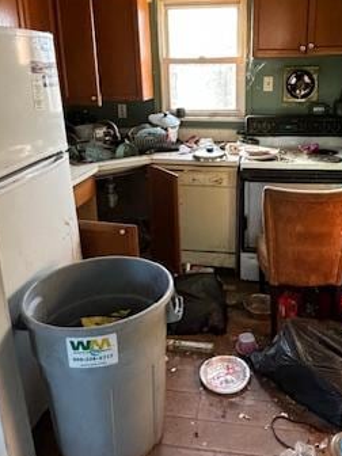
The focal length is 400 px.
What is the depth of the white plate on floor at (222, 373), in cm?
200.8
